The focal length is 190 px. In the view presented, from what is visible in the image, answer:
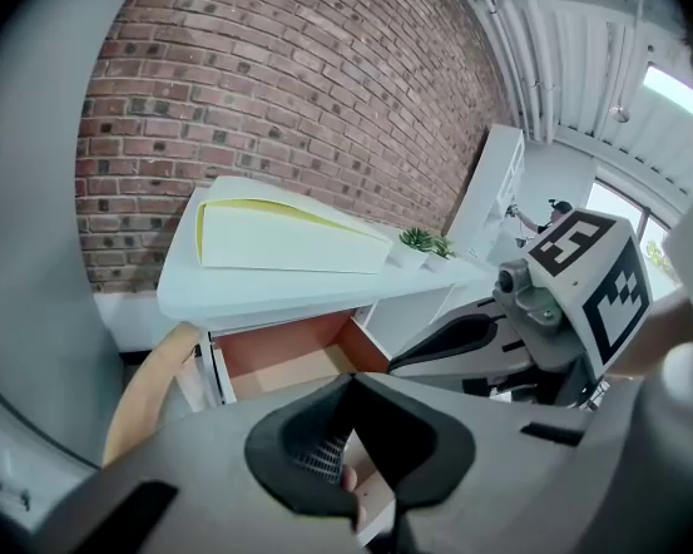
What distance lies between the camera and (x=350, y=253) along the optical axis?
25.1 centimetres

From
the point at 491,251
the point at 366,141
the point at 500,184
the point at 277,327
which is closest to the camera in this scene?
the point at 277,327

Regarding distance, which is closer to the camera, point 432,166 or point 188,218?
point 188,218

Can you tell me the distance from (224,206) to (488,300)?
0.810ft

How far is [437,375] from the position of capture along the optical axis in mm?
110

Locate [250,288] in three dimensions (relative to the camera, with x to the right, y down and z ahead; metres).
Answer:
(-0.088, 0.011, 0.163)

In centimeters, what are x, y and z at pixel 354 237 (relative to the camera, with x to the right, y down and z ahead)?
(1.0, -5.1, 23.9)

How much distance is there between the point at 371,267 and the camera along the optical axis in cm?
29.0

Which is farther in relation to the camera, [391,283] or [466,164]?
[466,164]

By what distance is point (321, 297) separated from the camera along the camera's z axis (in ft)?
0.65

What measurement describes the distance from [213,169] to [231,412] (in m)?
0.72

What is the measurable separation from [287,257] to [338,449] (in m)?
0.18

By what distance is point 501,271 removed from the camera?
12.3 centimetres

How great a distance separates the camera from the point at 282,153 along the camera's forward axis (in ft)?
2.01

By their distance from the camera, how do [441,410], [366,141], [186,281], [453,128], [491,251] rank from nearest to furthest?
[441,410]
[186,281]
[366,141]
[453,128]
[491,251]

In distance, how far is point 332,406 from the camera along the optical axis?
8.3 cm

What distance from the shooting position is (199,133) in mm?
420

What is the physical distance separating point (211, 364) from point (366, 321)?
0.32 m

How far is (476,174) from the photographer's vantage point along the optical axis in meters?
1.36

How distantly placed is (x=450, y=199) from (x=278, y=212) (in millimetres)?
1748

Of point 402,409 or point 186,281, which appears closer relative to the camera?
point 402,409

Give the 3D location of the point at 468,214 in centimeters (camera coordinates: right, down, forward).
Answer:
(107.1, -55.5, 146.7)

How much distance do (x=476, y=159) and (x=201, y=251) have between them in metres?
2.15
